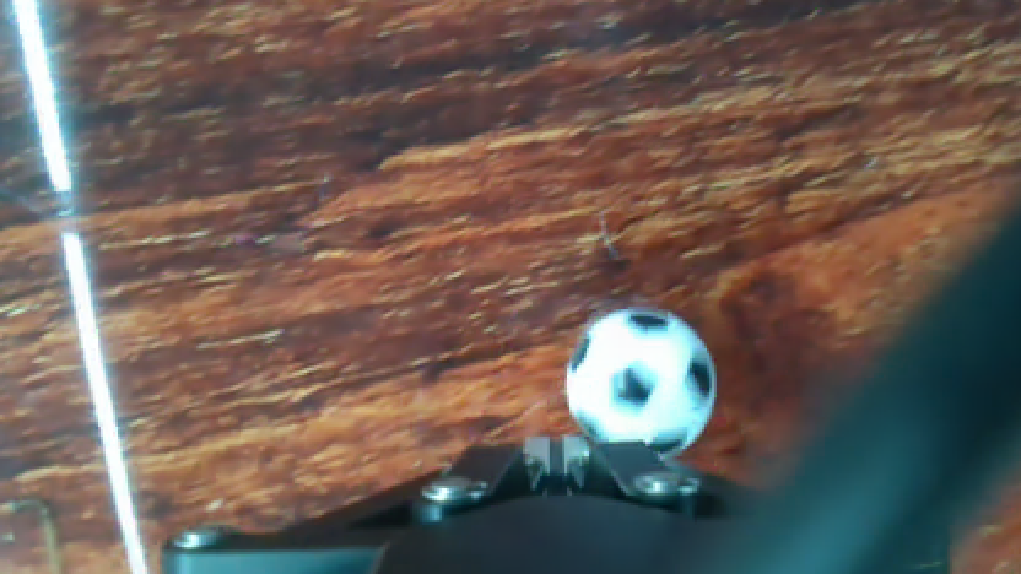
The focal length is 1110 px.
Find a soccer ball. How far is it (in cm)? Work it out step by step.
Pixel: (644, 371)
Edge pixels: (571, 363), (715, 394)
Apparent span = √((715 − 571)² + (394 − 363)²) = 147 px
Actual span ≈ 3.6 cm
Depth = focal length × actual span ÷ apparent span = 1110 × 3.6 ÷ 147 = 27.2 cm
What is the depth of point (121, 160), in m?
0.29
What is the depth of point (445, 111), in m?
0.29
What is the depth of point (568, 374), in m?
0.28
